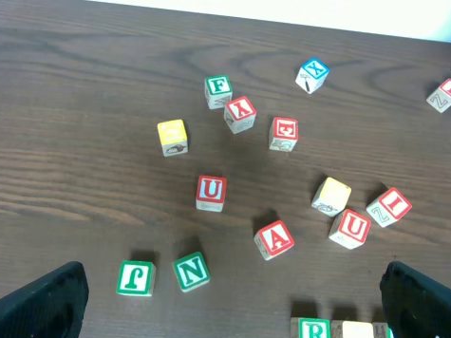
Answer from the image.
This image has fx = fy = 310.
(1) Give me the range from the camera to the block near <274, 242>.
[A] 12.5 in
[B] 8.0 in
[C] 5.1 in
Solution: A
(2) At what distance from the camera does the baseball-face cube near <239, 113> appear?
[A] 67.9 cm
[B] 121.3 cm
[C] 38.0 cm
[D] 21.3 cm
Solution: C
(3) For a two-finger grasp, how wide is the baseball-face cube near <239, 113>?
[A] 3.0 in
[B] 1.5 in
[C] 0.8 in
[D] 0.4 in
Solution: B
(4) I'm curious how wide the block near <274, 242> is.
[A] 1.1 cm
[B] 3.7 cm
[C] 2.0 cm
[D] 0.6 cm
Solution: B
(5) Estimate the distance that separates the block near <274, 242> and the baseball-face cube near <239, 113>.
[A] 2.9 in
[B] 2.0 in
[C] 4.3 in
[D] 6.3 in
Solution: D
